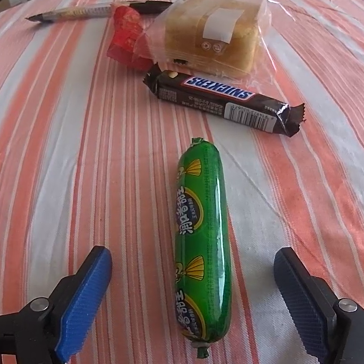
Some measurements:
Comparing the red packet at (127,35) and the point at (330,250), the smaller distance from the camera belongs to the point at (330,250).
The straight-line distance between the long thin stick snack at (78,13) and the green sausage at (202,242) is 33.3 centimetres.
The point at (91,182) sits 14.5 centimetres from the camera.
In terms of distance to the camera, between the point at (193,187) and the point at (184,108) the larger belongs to the point at (184,108).
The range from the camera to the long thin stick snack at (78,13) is 27.6 centimetres.
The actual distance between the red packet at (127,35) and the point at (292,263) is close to 20.3 centimetres.
